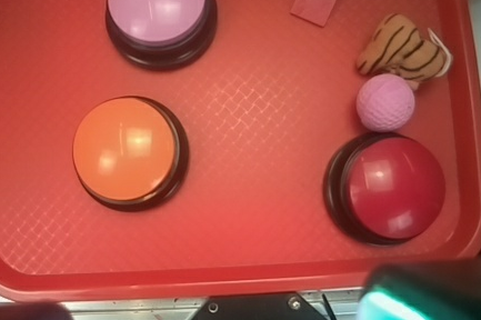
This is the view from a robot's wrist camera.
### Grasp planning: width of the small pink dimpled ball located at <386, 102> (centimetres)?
About 4.0 cm.

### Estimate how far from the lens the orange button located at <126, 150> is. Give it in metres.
About 0.256 m.

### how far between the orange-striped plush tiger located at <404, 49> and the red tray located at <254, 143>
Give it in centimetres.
About 12.9 cm.

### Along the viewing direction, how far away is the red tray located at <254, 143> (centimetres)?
About 28.9 cm.

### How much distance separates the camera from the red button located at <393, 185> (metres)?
About 0.252 m.

